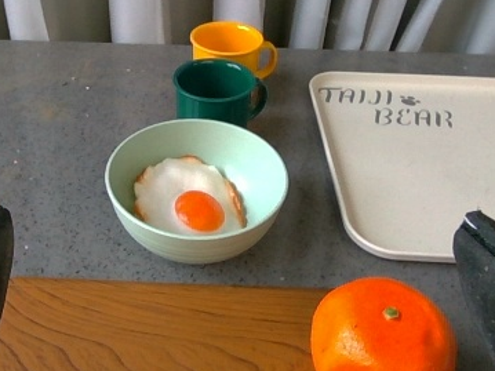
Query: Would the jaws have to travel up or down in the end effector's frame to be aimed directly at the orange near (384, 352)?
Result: down
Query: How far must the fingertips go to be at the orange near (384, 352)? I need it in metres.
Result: ~0.207 m
